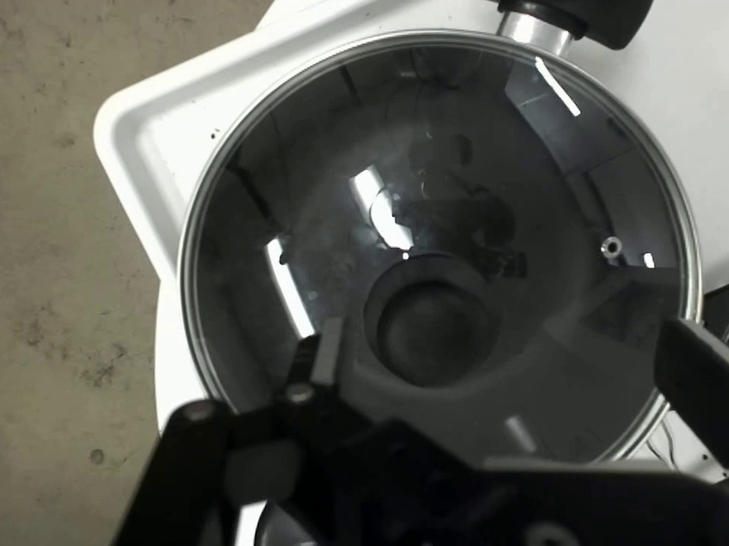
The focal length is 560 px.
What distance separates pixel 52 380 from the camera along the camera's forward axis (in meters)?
1.240

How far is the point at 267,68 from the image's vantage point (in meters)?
0.351

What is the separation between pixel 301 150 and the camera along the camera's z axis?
0.274 meters

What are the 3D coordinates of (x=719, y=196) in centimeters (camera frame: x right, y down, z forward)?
(22.3, -4.8, 33.8)

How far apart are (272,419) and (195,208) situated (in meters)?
0.181

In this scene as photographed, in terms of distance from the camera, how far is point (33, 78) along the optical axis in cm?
111.6

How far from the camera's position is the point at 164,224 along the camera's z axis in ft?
1.218

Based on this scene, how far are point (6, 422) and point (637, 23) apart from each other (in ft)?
4.728

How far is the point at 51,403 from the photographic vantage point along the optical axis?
1252 mm

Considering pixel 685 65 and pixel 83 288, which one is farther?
pixel 83 288

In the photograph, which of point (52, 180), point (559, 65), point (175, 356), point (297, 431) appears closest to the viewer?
point (297, 431)

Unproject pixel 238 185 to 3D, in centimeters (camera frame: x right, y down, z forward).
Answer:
(-6.1, -4.3, 27.6)

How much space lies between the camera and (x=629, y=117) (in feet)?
0.771

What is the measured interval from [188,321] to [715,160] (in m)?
0.324

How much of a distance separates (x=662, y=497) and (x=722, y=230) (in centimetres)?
31.7

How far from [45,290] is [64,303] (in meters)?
0.046

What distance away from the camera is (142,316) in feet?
3.903

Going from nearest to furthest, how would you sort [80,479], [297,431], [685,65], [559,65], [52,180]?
1. [297,431]
2. [559,65]
3. [685,65]
4. [52,180]
5. [80,479]

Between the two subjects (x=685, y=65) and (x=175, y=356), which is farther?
(x=175, y=356)

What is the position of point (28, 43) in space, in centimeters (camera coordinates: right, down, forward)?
(-63.6, -43.7, 110.3)

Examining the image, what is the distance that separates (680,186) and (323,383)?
20.1 cm

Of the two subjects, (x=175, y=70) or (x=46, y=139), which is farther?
(x=46, y=139)

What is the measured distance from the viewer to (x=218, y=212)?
0.912ft
